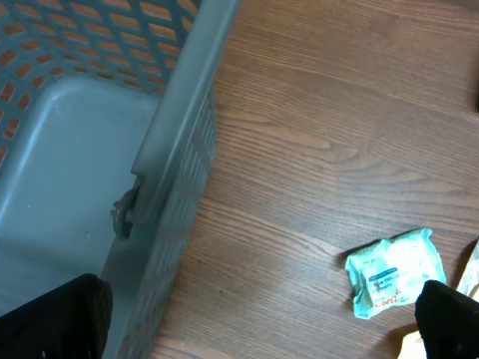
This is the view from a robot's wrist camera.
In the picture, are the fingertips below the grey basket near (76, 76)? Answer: yes
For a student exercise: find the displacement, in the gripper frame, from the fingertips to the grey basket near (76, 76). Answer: left 227 millimetres / up 13 millimetres / forward 342 millimetres
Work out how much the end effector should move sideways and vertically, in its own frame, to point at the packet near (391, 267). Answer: right 149 millimetres / down 178 millimetres
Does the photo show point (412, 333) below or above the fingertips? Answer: below
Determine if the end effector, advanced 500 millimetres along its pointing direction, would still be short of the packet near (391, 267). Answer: no
